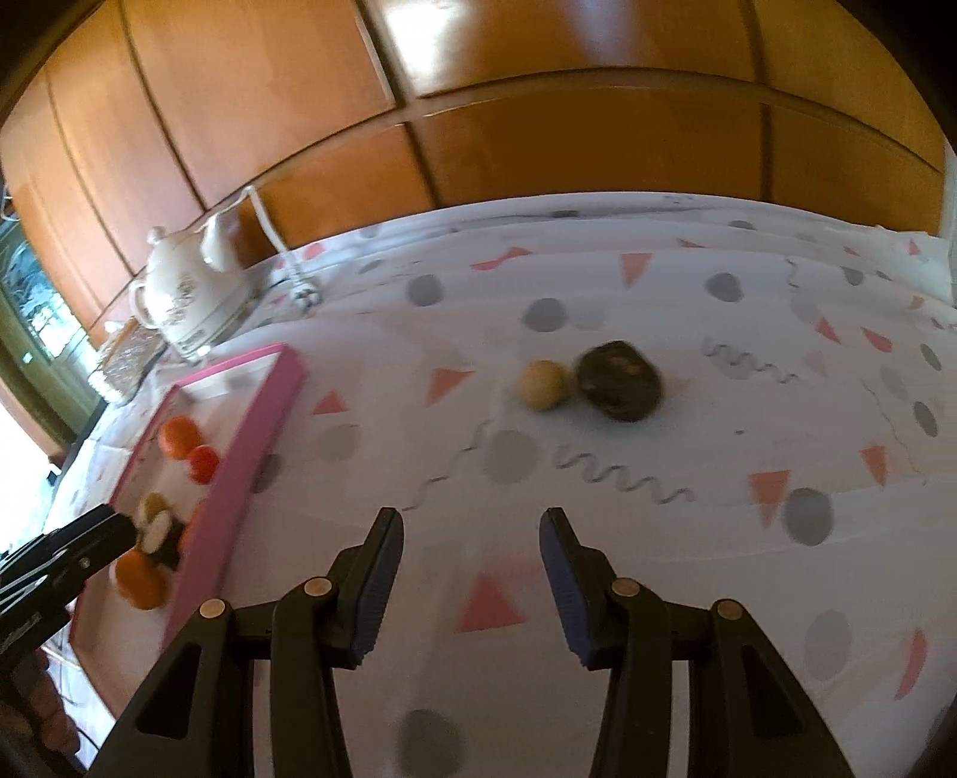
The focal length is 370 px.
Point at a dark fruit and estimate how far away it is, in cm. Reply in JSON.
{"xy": [619, 380], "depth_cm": 16.3}
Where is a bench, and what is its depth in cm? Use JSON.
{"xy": [688, 479], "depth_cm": 14.4}
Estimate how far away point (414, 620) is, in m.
0.135
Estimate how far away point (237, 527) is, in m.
0.181
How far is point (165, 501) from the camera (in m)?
0.210
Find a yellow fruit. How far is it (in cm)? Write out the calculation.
Position in the image: (543, 385)
Opposite edges: (516, 386), (569, 386)
Span in the image = 569 − 516 = 53 px
Actual span ≈ 2.8 cm
Distance from the camera = focal length × actual span ÷ span in the image = 370 × 2.8 ÷ 53 = 19.5 cm
